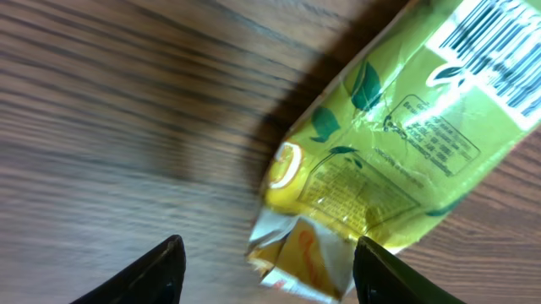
Which is further off, pixel [259, 89] or pixel [464, 59]?

Pixel [259, 89]

Can you measure pixel [198, 149] to pixel [379, 102]?

2.7 in

How far away does pixel [505, 218] sit from the point where this was shot?

6.7 in

Is the separation between pixel [201, 50] and the camera under 9 in?

Yes

What distance separates pixel [379, 102] from the camera?

3.5 in

Give the 3D distance separating pixel [505, 218] and pixel [464, 59].

5.6 in

Estimate how far from the lens pixel [198, 149] is.

4.4 in

please estimate depth for pixel [343, 191]

3.8 in

